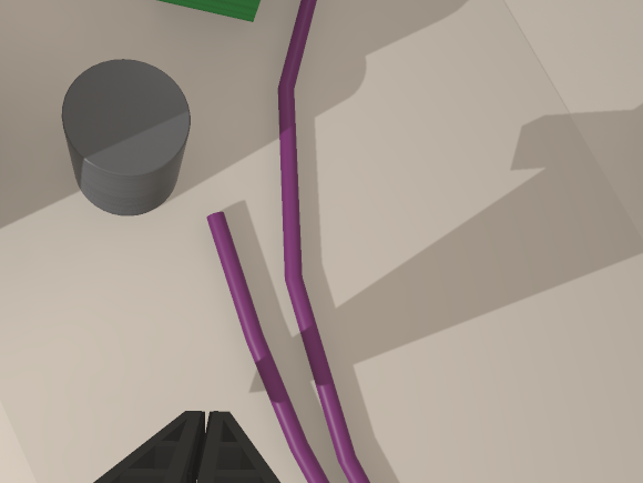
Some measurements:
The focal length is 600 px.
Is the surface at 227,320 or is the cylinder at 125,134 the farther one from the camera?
surface at 227,320
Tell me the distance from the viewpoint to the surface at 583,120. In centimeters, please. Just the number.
23.4
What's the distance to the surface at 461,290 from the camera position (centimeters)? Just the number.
20.1
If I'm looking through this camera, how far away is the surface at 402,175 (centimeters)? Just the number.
20.4
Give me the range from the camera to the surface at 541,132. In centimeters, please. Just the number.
22.6
